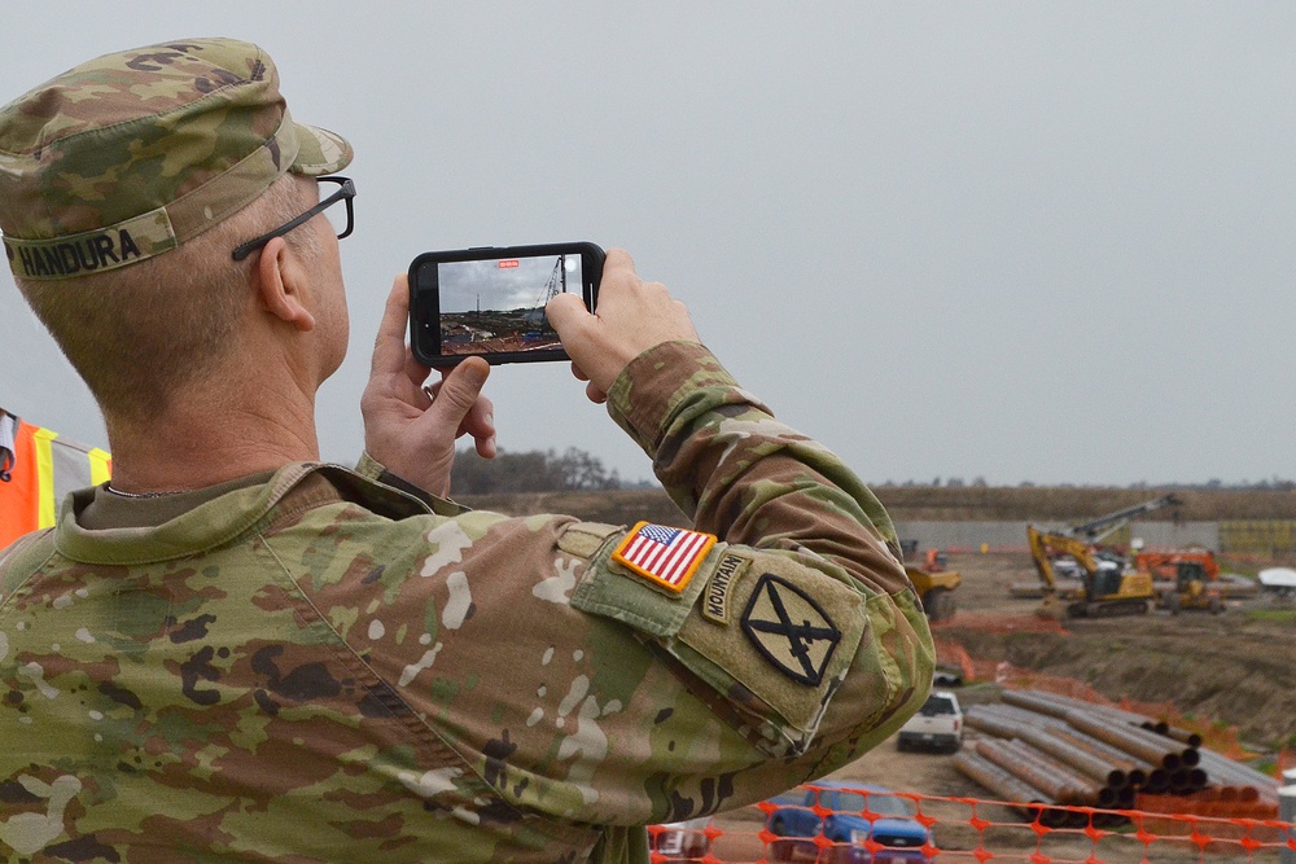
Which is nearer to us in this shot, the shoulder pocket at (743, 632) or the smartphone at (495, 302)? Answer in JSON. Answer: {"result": "shoulder pocket"}
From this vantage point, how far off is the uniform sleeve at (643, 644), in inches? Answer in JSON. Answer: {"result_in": 49.4}
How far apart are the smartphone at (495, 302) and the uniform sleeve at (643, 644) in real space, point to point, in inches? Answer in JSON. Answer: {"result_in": 15.5}
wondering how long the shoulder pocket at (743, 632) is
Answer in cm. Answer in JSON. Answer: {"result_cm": 18.1}
